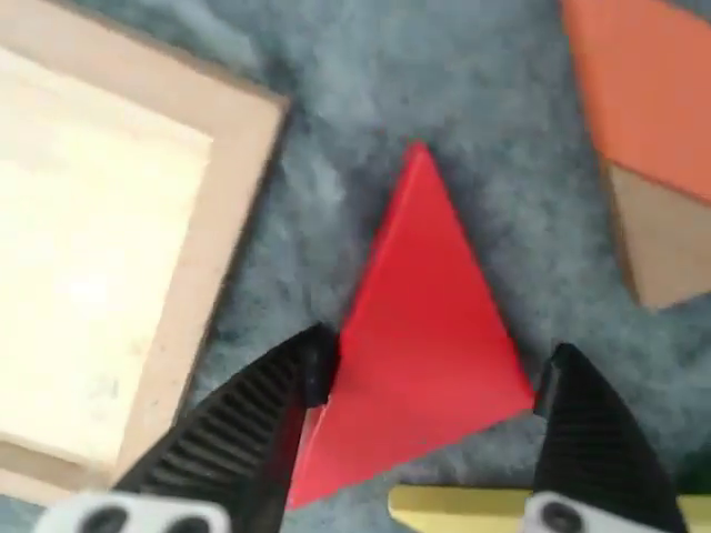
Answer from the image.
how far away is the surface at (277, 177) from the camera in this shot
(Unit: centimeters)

About 10.4 cm.

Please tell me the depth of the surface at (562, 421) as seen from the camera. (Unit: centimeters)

Somewhere near 9.3 cm.

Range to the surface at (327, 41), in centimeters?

It's roughly 9.2 cm from the lens.

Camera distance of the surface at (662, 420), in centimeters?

The camera is 12.6 cm from the surface at (662, 420).

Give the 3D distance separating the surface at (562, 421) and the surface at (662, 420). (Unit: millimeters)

Just about 53 mm.

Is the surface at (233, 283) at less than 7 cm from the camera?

nope

